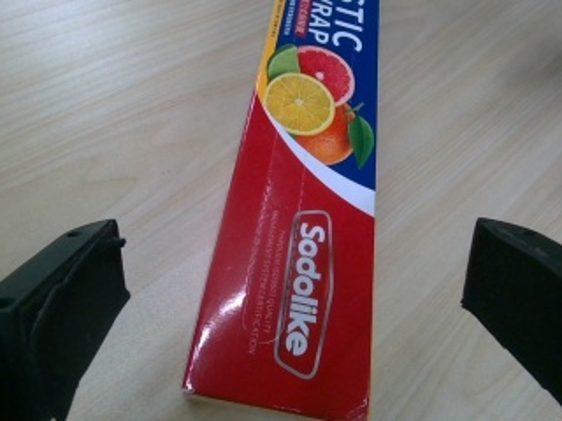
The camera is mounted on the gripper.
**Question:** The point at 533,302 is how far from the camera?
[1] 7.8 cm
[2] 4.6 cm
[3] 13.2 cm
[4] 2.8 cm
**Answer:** 1

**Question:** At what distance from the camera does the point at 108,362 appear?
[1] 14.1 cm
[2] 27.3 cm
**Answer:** 1

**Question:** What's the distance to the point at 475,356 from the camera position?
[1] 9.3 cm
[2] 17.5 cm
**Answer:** 2

